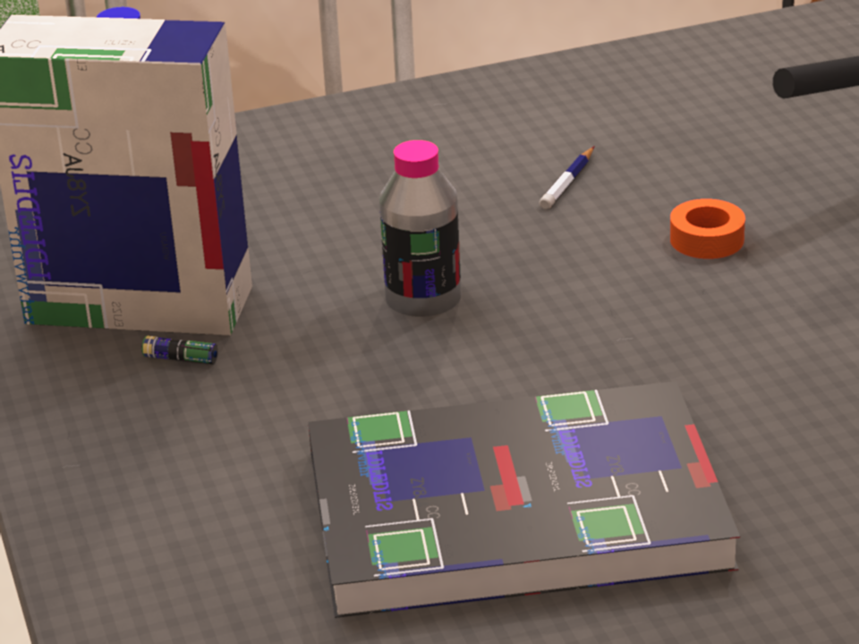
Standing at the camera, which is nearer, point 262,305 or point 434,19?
point 262,305

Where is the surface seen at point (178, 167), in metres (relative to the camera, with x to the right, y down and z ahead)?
(-0.165, -0.102, 1.401)

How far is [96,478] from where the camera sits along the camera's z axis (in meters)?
1.337

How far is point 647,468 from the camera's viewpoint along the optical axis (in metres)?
1.280

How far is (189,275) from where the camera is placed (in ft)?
4.746

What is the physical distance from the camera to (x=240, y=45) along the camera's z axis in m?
3.574

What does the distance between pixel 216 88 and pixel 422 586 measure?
38.1cm

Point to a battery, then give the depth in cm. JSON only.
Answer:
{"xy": [180, 350], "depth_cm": 143.6}

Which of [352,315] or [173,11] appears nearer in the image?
[352,315]

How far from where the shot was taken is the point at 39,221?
1442 millimetres

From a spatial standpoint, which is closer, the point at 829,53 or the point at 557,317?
the point at 557,317

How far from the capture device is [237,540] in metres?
1.278

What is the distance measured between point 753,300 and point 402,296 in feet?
0.802

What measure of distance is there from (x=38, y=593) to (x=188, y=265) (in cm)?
28.7

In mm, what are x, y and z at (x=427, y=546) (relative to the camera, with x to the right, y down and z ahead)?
(-1, 129, 1227)

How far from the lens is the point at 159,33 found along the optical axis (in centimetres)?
139.7

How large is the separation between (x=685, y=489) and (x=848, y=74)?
411mm

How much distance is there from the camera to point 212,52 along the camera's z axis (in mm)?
1382
